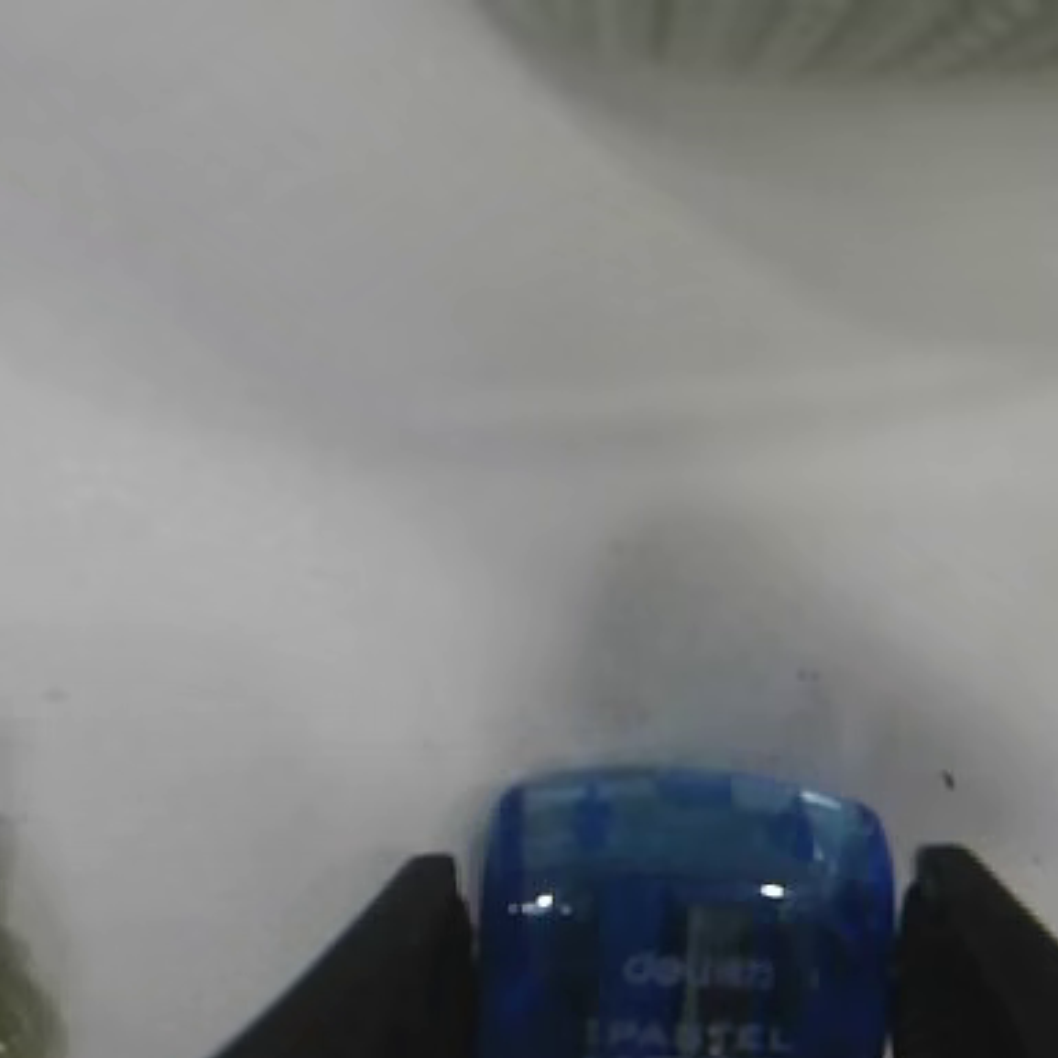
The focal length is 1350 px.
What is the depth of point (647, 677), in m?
0.124
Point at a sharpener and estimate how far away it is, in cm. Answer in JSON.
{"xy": [680, 1001], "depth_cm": 11.1}
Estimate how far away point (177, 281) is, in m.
0.118
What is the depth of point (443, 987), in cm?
10.3
